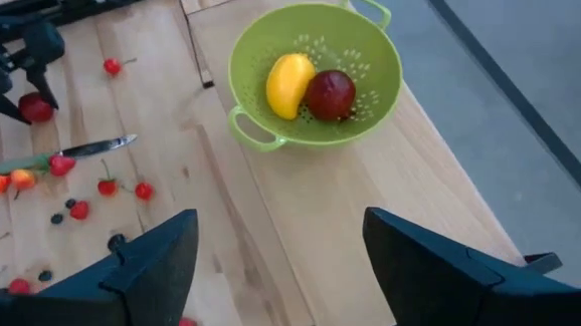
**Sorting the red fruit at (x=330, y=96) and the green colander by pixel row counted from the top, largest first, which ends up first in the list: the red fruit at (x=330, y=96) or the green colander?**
the red fruit

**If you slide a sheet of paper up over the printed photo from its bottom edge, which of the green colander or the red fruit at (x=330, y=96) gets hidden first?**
the red fruit

